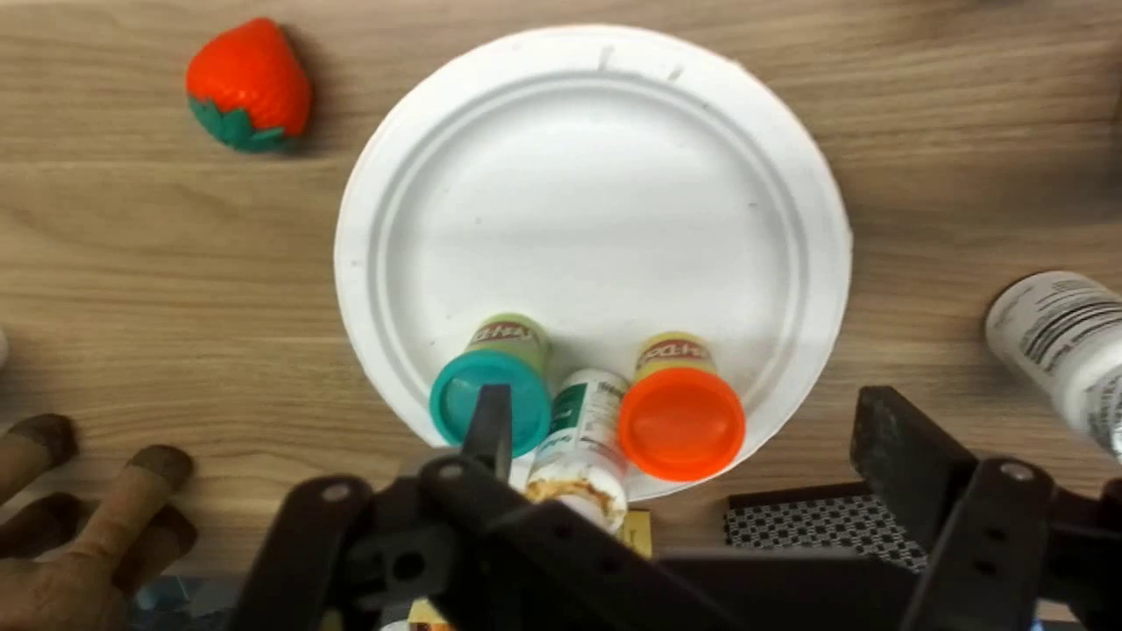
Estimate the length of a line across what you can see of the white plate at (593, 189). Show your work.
Physical size ≈ 21.1 cm
Edge pixels: (338, 225), (850, 254)
Size in pixels = sqrt((850 - 338)^2 + (254 - 225)^2) = 513 px
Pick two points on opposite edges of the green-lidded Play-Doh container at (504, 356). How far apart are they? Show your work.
Physical size ≈ 4.3 cm
Edge pixels: (442, 370), (547, 391)
Size in pixels = sqrt((547 - 442)^2 + (391 - 370)^2) = 107 px
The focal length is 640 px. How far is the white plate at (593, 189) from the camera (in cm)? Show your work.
Distance from the camera = focal length * physical size / size in pixels = 640 * 21.1 / 513 = 26.3 cm
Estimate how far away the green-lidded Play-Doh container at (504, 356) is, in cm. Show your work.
Distance from the camera = focal length * physical size / size in pixels = 640 * 4.3 / 107 = 25.7 cm
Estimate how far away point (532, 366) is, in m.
0.264
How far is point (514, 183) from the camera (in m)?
0.275
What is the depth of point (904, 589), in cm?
8.9
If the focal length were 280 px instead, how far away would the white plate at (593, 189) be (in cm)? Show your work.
Distance from the camera = focal length * physical size / size in pixels = 280 * 21.1 / 513 = 11.5 cm
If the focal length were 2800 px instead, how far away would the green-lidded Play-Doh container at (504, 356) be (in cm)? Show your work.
Distance from the camera = focal length * physical size / size in pixels = 2800 * 4.3 / 107 = 112.5 cm
